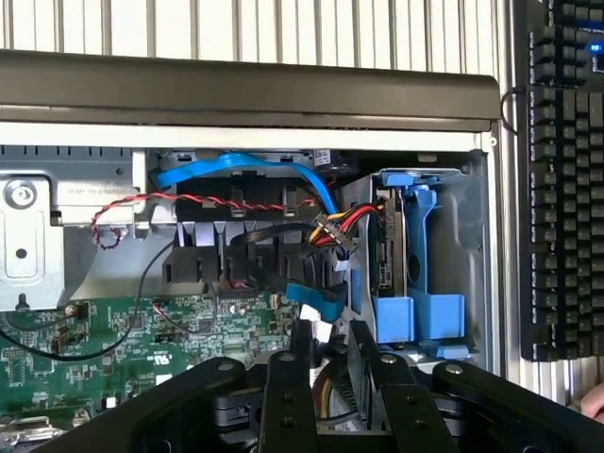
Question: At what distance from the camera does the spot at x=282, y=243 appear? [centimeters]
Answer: I'd say 26.5 cm.

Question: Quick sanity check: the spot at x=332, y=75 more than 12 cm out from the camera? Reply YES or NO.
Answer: YES

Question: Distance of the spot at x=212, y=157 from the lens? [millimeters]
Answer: I'd say 191 mm.

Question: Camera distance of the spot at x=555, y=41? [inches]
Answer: Close to 14.7 in.

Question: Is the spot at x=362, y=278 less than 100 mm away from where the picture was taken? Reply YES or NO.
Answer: NO

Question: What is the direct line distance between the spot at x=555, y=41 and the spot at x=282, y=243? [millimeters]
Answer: I get 355 mm.

